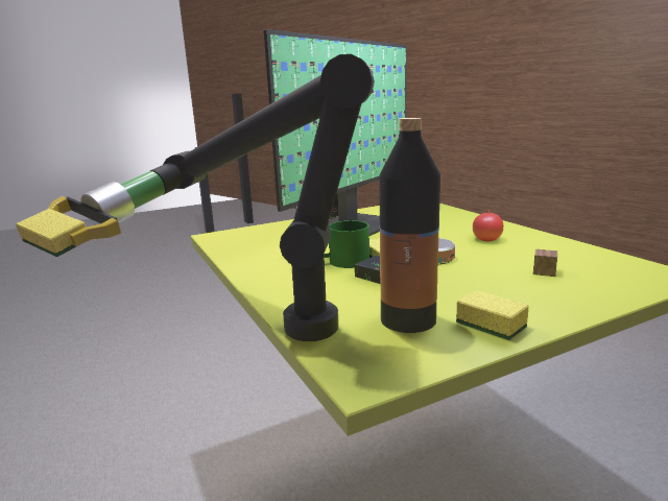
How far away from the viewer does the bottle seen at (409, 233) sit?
681 mm
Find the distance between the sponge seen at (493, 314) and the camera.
704 mm
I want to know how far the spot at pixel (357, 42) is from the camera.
1189 mm
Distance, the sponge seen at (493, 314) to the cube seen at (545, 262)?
282 mm
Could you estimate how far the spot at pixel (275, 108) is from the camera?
702 mm
